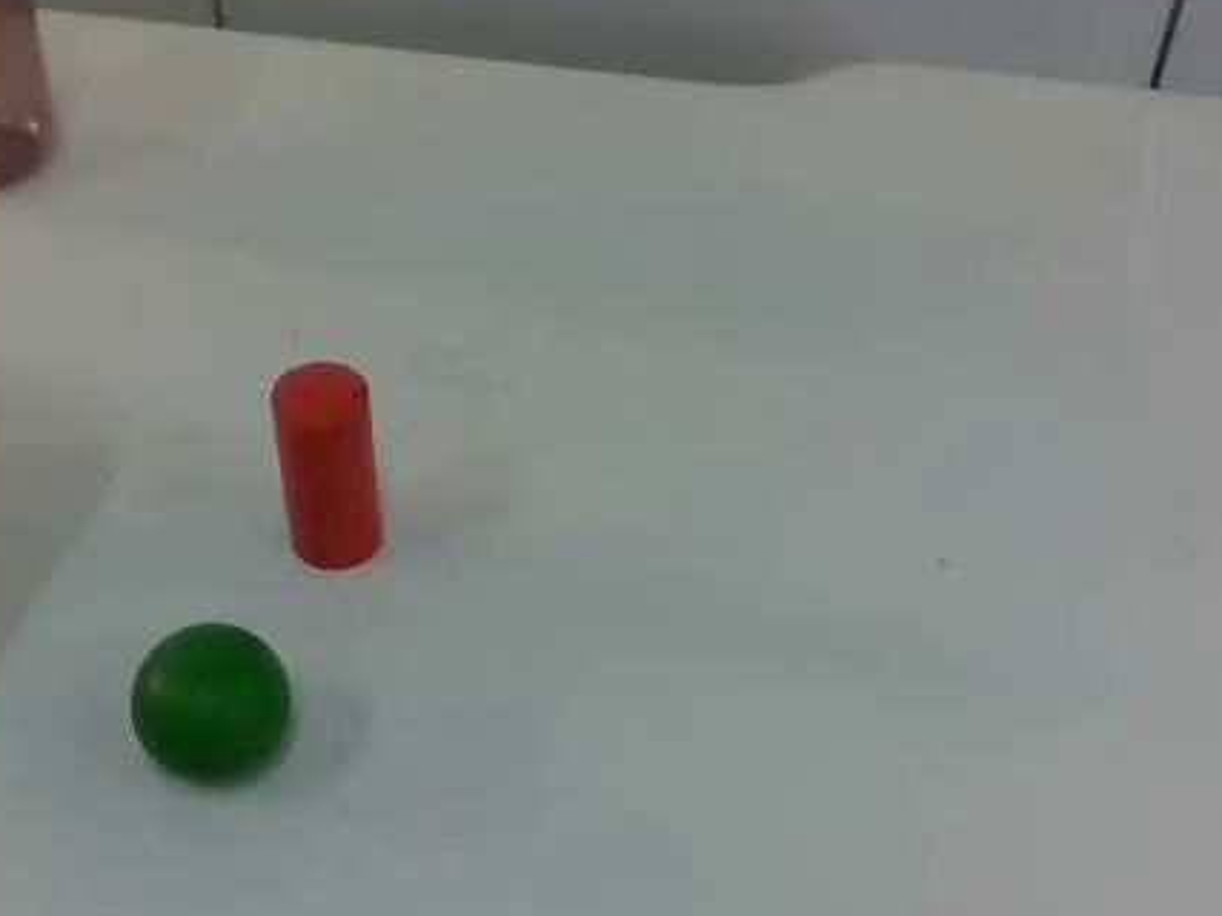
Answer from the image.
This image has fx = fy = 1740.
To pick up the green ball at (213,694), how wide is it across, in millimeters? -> 43 mm
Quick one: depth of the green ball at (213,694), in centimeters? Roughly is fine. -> 47 cm
